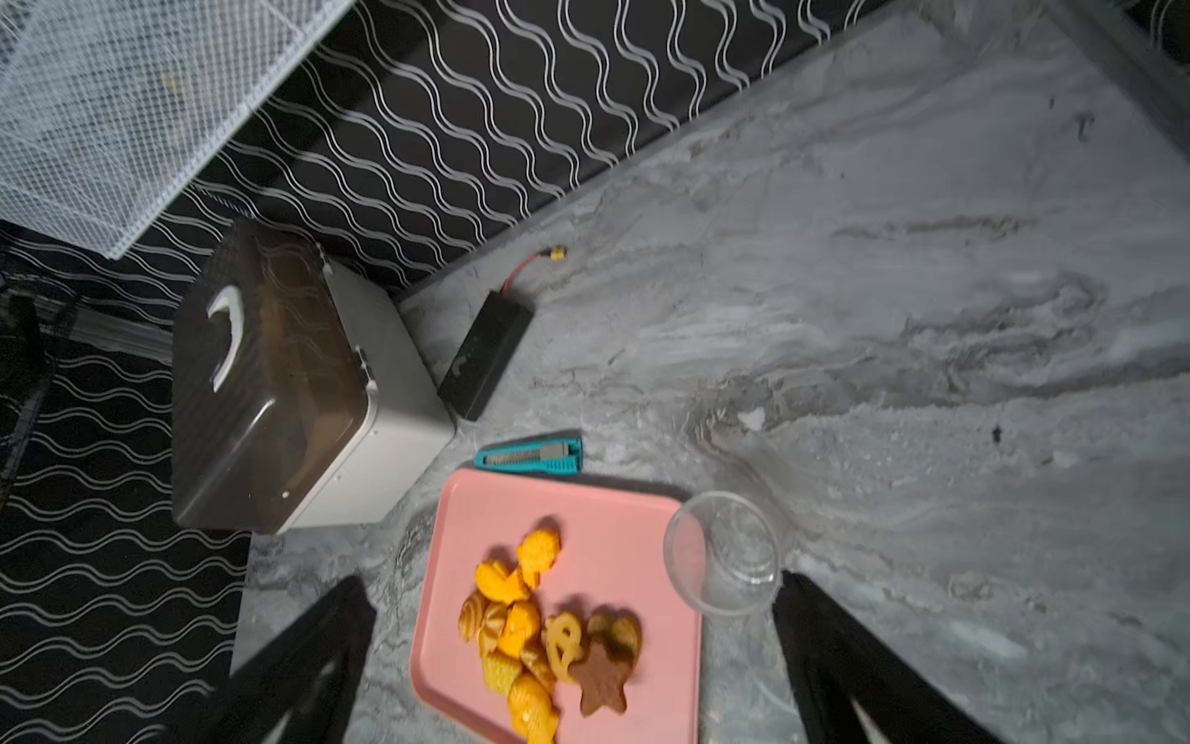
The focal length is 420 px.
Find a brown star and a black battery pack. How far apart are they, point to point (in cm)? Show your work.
Brown star: pixel (601, 673), depth ≈ 32.9 cm
Black battery pack: pixel (502, 321), depth ≈ 50.1 cm
Gap in the image plane ≈ 29.7 cm
Depth gap = 50.1 − 32.9 = 17.2 cm
Distance = √(gap in the image plane² + depth gap²) = √(29.7² + 17.2²) = 34.3 cm
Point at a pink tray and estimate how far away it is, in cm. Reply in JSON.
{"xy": [609, 569], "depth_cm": 37.8}
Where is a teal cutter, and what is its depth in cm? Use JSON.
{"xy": [551, 456], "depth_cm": 43.0}
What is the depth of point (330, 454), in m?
0.41
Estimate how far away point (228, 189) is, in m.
0.51
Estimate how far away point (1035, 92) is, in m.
0.32
